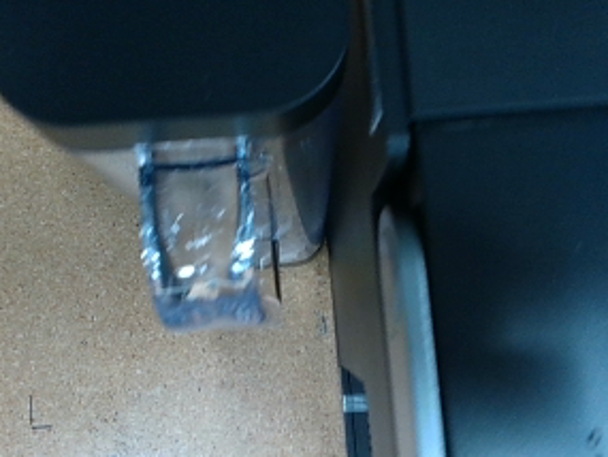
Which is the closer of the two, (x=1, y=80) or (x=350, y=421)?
(x=1, y=80)

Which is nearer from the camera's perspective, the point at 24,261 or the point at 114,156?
the point at 114,156

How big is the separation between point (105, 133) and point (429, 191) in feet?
0.225

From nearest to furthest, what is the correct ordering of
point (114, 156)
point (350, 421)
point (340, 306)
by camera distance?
point (114, 156), point (340, 306), point (350, 421)

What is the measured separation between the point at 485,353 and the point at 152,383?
338 mm

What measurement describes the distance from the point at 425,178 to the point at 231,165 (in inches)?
2.08

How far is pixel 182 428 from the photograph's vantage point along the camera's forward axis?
0.422 meters

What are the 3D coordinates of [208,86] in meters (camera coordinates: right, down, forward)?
(-0.020, -0.029, 0.135)

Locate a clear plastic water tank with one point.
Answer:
[205,242]

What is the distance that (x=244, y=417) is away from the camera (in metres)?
0.423

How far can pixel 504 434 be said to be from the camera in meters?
0.123

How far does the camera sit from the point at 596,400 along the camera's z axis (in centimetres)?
12.4

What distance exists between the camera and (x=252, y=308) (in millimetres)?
172

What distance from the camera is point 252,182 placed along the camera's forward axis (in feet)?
0.549

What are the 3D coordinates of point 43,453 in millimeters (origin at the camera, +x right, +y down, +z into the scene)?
(-167, 144, 421)

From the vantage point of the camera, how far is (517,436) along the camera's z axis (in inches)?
4.85

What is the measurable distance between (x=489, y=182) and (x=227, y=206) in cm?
6.5

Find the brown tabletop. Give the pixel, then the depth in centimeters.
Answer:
(84, 302), 43.6 centimeters

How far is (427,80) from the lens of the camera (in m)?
0.135
